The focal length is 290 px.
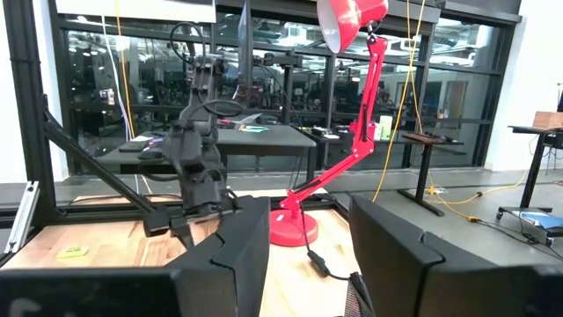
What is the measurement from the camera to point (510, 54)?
479.2 centimetres

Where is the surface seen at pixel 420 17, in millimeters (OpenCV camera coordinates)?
(1785, -1907, 3792)

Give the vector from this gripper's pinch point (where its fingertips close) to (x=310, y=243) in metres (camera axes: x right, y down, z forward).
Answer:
(0.044, 0.174, 0.542)

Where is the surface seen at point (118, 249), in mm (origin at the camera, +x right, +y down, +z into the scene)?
(-343, 184, 574)

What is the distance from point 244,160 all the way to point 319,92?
4.453 feet

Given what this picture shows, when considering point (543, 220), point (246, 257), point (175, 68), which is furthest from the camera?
point (175, 68)

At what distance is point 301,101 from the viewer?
375.8 centimetres

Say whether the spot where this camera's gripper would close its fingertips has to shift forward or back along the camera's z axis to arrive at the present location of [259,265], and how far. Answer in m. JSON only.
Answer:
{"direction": "back", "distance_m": 0.026}

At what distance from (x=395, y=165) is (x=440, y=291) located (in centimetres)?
502.9

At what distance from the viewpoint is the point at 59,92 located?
298.3 cm

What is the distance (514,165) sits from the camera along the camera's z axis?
502.1 cm

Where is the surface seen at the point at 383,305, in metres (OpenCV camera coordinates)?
(0.027, 0.040, 0.078)

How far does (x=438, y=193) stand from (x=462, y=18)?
2870 mm

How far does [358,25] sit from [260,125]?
3.096 ft

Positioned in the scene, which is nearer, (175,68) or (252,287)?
(252,287)

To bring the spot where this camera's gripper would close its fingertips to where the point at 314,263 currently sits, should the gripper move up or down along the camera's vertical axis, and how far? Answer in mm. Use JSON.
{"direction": "down", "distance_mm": 193}

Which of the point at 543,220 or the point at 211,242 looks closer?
the point at 211,242

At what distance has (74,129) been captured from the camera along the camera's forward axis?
317.3cm

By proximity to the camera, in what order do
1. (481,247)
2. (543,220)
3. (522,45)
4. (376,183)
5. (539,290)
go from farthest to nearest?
(522,45) > (376,183) > (543,220) > (481,247) > (539,290)

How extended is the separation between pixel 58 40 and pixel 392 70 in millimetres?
3937

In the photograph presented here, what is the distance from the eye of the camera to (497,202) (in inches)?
139.62

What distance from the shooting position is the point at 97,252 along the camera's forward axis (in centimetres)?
55.8

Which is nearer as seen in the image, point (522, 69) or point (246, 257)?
point (246, 257)

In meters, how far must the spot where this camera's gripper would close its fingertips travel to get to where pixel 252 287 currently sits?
0.042

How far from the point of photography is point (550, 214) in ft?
9.629

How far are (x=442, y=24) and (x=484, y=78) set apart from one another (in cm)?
129.4

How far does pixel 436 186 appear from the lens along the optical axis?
3.939 meters
